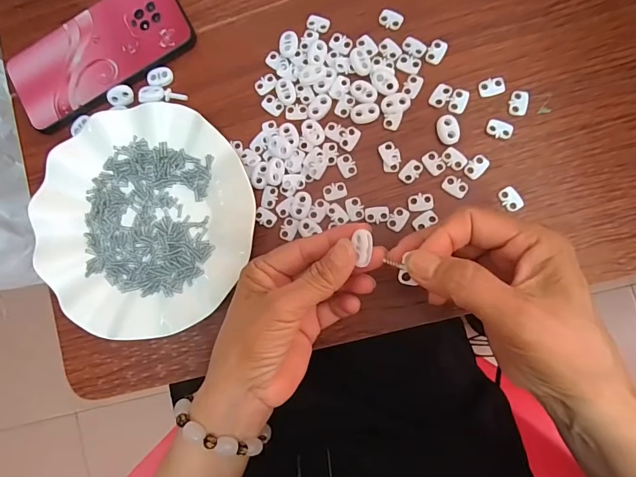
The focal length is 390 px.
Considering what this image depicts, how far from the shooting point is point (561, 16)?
1.088 ft

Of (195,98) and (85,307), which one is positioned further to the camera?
(195,98)

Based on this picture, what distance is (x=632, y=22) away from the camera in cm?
32.7

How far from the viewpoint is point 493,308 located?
0.194m

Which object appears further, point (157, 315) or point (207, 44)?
point (207, 44)

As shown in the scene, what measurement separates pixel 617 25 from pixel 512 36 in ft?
0.245

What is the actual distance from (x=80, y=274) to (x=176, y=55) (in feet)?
0.678

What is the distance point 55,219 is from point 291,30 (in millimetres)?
254

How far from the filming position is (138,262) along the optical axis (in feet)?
1.040

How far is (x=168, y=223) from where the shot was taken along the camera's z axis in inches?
12.55

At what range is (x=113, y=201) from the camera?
0.324 m

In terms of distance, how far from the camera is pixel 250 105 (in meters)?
0.332

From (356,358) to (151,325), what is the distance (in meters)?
0.214

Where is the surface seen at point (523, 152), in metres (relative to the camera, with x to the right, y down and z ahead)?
(0.156, -0.065, 0.322)

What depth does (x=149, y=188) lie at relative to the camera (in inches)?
12.70

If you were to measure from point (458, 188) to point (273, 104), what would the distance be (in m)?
0.164

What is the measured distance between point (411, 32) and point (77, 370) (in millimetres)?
400

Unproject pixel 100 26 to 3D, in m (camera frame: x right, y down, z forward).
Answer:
(-0.194, -0.187, 0.334)

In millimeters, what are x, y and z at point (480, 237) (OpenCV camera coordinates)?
(90, 0, 231)

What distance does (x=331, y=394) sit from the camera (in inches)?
15.59
